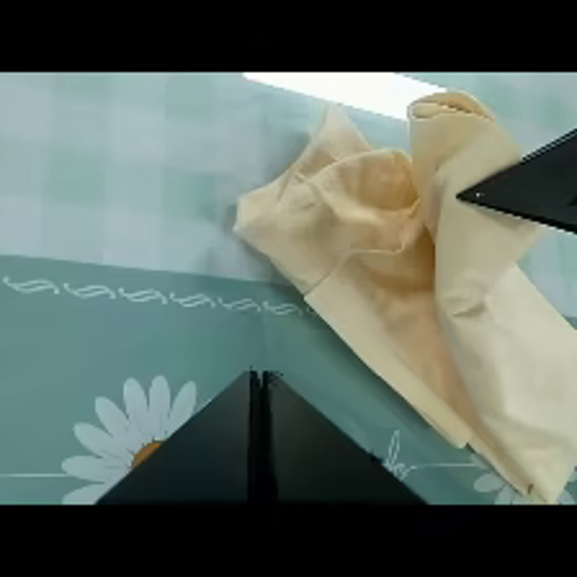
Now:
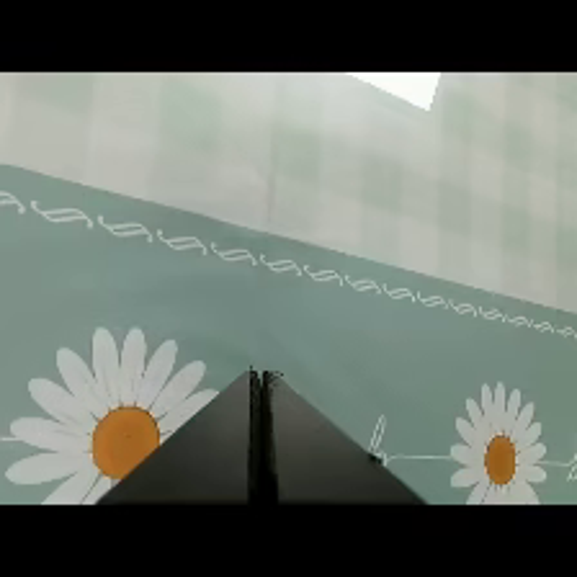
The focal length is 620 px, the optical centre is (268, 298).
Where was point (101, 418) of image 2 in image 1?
[136, 452]
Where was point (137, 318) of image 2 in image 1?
[160, 367]
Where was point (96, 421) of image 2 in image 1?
[132, 455]
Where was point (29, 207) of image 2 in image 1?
[62, 288]
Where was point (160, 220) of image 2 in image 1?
[172, 284]
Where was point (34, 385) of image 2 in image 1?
[78, 429]
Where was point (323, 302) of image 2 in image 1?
[326, 335]
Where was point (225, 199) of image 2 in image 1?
[226, 259]
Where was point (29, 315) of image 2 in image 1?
[70, 374]
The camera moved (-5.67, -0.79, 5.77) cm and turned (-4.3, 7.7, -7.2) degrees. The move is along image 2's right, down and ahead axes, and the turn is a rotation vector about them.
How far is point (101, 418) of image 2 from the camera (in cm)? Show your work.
Match in image 1: (136, 452)
Lens distortion: small
Without the rotation = (136, 452) rotated by (4.3, -7.7, 7.2) degrees = (33, 385)
Disparity in x = 33 − 101 = -68 px
Pixels from centre = 33 − 268 = -235 px
Depth = (focal length × move right − pixels from centre × move ahead) / disparity = (620 × (-5.67) − (-235) × 5.77) / (-68) = (-3515.4 − (-1355.95)) / (-68) = -2159.45 / (-68) = 31.8 cm
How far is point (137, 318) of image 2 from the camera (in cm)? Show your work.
Match in image 1: (160, 367)
Lens distortion: small
Without the rotation = (160, 367) rotated by (4.3, -7.7, 7.2) degrees = (67, 302)
Disparity in x = 67 − 137 = -70 px
Pixels from centre = 67 − 268 = -201 px
Depth = (focal length × move right − pixels from centre × move ahead) / disparity = (620 × (-5.67) − (-201) × 5.77) / (-70) = (-3515.4 − (-1159.77)) / (-70) = -2355.63 / (-70) = 33.7 cm
